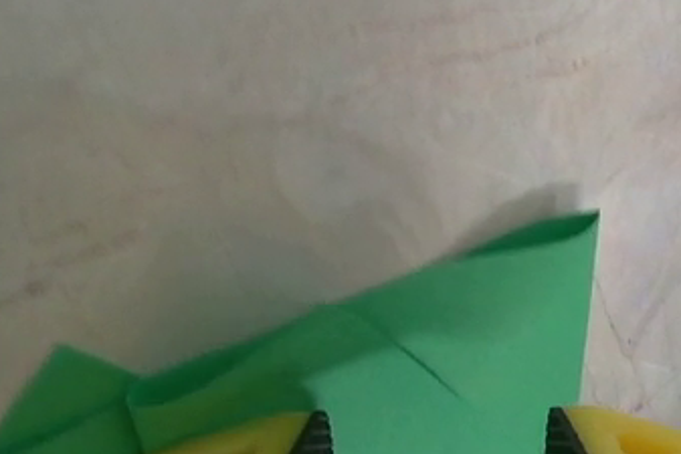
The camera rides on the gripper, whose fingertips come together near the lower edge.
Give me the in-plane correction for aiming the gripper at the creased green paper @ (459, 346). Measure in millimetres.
Right 4 millimeters, then up 3 millimeters
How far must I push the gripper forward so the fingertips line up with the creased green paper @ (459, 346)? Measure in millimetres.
15 millimeters
